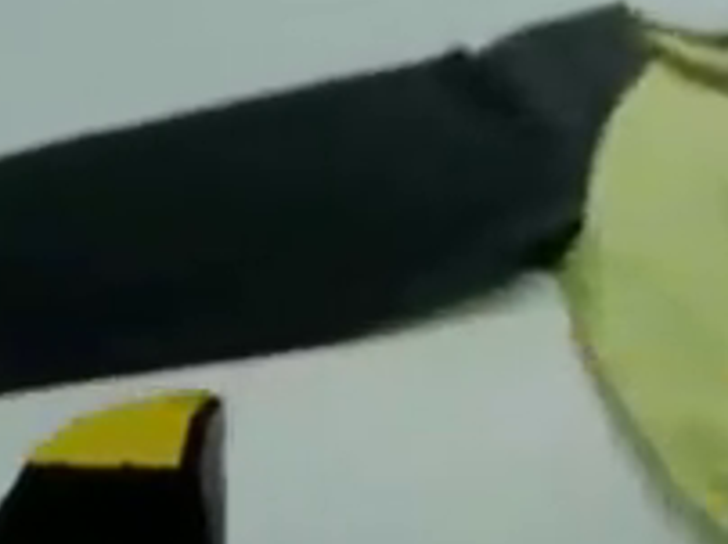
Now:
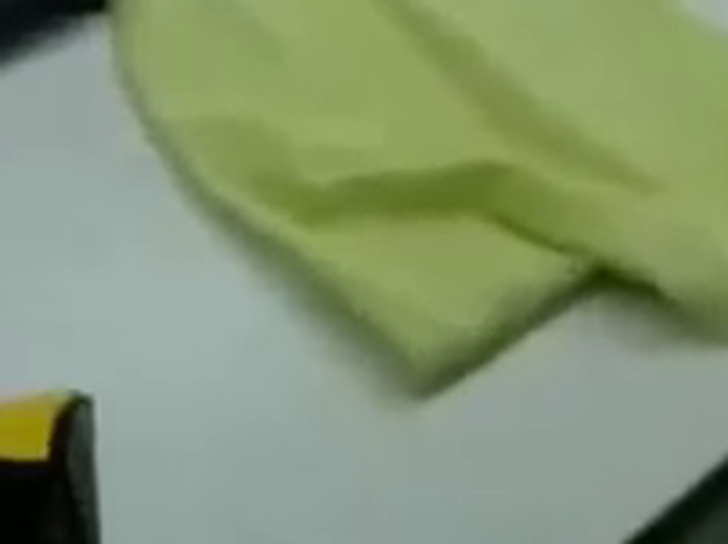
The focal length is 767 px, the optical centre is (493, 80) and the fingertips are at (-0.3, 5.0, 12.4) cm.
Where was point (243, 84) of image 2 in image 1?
[693, 377]
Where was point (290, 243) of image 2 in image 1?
out of view
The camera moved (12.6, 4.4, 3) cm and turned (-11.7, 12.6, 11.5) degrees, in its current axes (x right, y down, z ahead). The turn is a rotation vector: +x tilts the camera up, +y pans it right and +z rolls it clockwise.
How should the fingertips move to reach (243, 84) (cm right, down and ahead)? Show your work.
Same point in image 1: (693, 377)
Lens distortion: too large to triangulate
Depth: about 27.9 cm
Right of the camera: about -9.5 cm
Down from the camera: about 0.2 cm
From the fingertips = (right, down, depth) - fingertips = (-9.5, 0.2, 27.9) - (-0.3, 5.0, 12.4) = (-9.2, -4.8, 15.5) cm
Between the fingers? no
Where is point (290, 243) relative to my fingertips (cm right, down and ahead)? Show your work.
Same point in image 1: out of view, so can't triangulate
Depth: about 23.9 cm
Right of the camera: about -6.6 cm
Down from the camera: about 5.3 cm
From the fingertips = (right, down, depth) - fingertips = (-6.6, 5.3, 23.9) - (-0.3, 5.0, 12.4) = (-6.3, 0.3, 11.5) cm
Between the fingers? no
